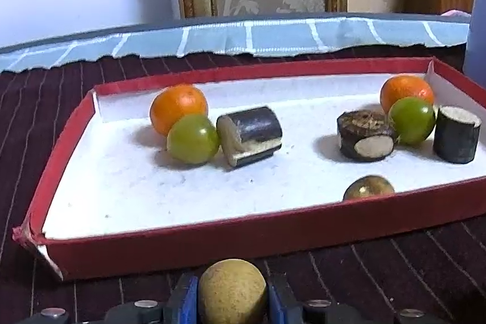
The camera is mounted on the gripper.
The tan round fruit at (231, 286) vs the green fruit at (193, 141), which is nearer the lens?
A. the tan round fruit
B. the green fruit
A. the tan round fruit

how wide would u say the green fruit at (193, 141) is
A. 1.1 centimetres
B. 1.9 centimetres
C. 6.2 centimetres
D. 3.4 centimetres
D. 3.4 centimetres

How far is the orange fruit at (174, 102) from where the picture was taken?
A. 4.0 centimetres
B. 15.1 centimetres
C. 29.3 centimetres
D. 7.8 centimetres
C. 29.3 centimetres

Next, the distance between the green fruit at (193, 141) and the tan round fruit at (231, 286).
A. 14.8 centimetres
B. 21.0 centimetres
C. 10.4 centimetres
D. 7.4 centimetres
A. 14.8 centimetres

